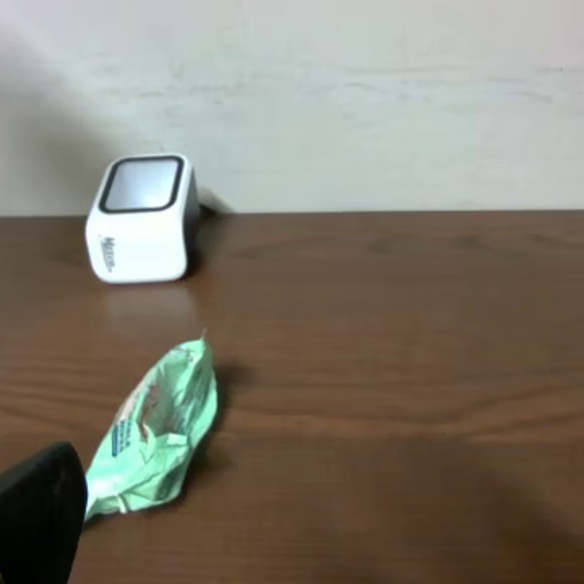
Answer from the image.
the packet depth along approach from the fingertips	0.163 m
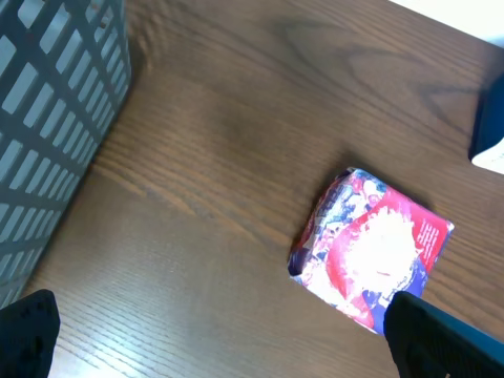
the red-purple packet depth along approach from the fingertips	0.192 m
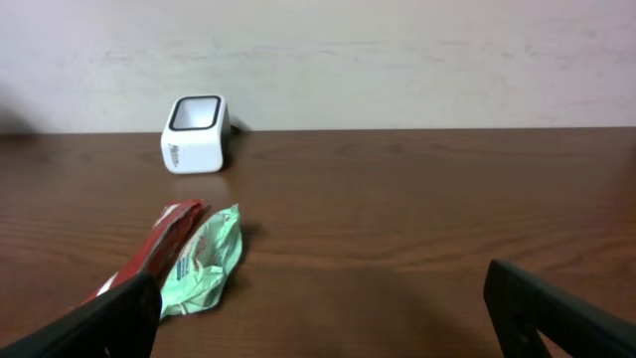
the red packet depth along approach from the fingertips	0.183 m
